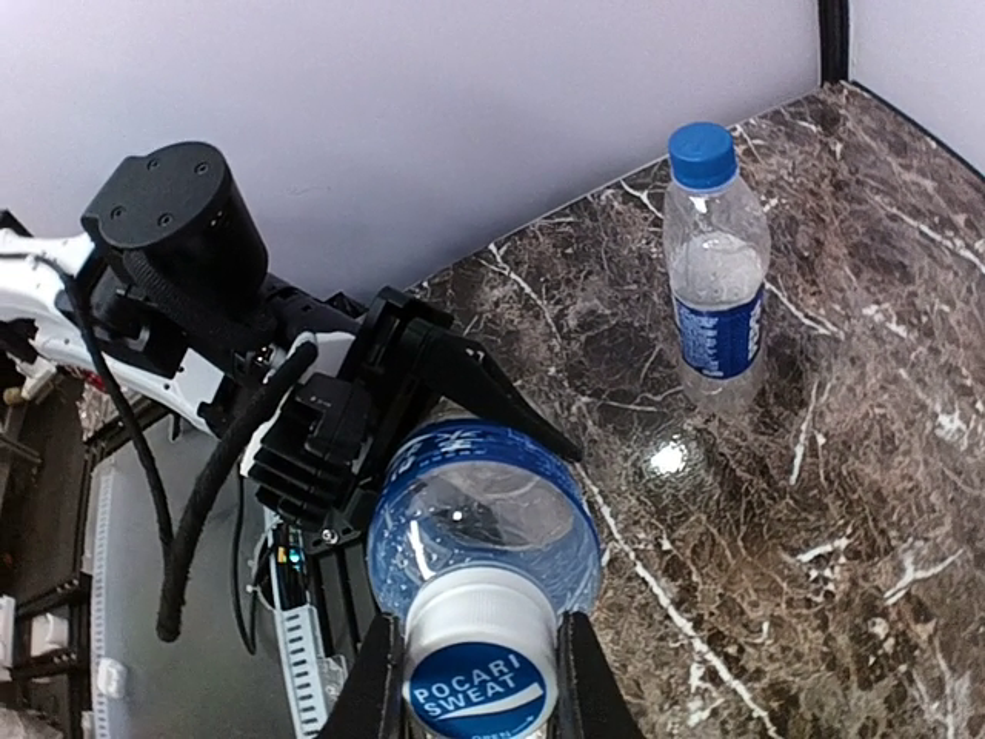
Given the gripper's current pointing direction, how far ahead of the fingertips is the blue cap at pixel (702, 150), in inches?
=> Around 6.2 inches to go.
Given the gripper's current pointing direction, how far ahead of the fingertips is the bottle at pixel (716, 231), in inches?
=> Around 6.6 inches to go.
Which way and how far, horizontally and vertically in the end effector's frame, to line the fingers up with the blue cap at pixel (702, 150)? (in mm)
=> Shift 95 millimetres to the right and 87 millimetres up.
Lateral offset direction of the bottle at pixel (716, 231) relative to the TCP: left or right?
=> I'd say right.
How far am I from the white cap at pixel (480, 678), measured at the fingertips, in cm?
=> The gap is 1.3 centimetres.
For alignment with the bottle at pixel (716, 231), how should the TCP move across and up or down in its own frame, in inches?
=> In the gripper's frame, pointing the fingers straight at the bottle at pixel (716, 231) calls for a shift of 4.3 inches to the right and 1.9 inches up.
